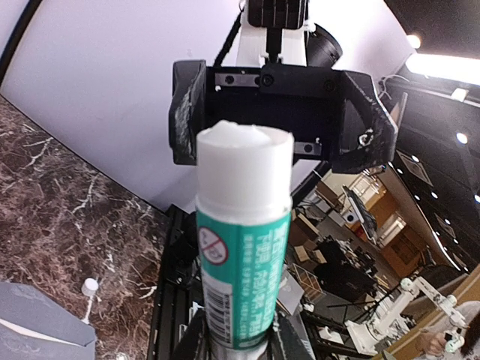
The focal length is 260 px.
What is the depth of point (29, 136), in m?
0.504
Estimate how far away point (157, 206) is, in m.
0.770
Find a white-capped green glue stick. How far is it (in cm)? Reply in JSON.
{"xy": [244, 160], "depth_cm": 4.8}
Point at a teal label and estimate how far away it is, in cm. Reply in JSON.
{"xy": [242, 256], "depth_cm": 5.4}
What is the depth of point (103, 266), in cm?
42.1
